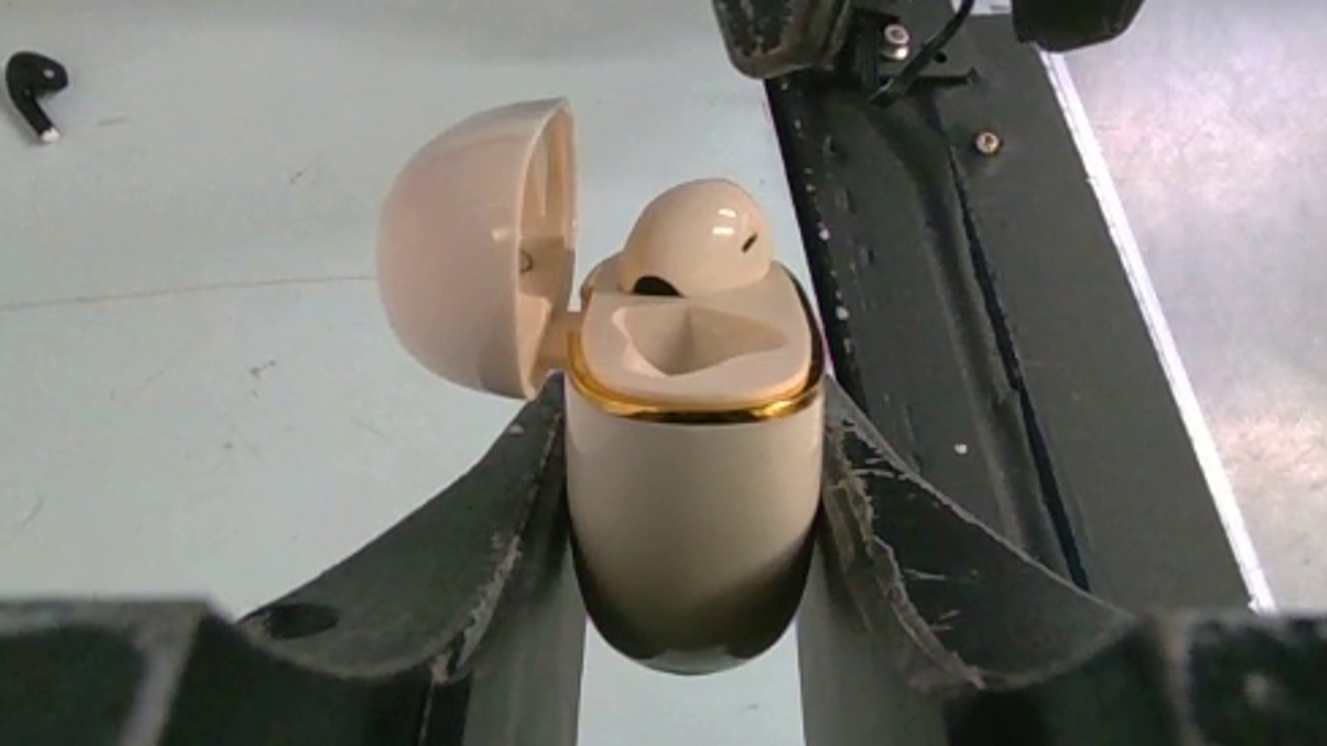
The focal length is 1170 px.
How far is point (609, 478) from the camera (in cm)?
9.4
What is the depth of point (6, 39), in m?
0.395
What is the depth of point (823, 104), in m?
0.454
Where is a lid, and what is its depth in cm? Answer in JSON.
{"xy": [478, 229], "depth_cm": 9.1}
